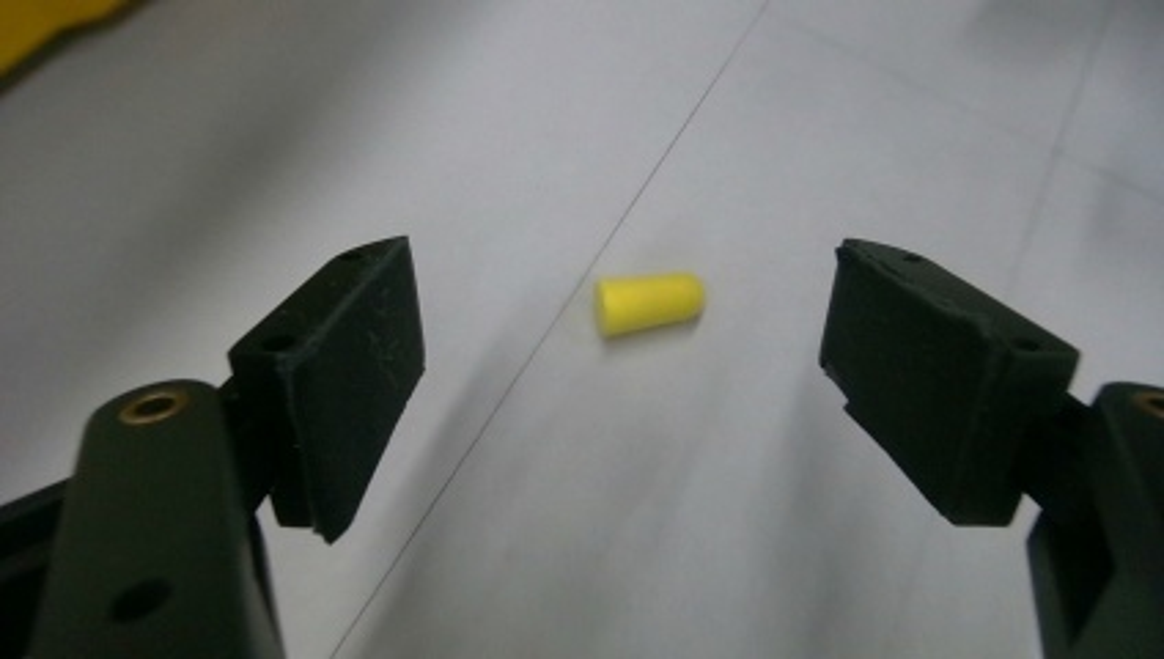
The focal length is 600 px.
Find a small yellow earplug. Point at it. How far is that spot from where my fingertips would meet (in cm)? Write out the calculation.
Where the fingertips would meet: at (608, 304), depth ≈ 10.8 cm
Small yellow earplug: at (652, 300), depth ≈ 13.0 cm
Ahead = object depth - fingertip depth = 13.0 - 10.8 = 2.2 cm
Right of the fingertips ≈ 1.0 cm
Down from the fingertips ≈ -0.2 cm
Straight-line distance = √(ahead² + right² + down²) = √(2.2² + 1.0² + (-0.2)²) = 2.4 cm
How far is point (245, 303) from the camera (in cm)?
13.4
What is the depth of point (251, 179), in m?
0.146
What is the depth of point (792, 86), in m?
0.169
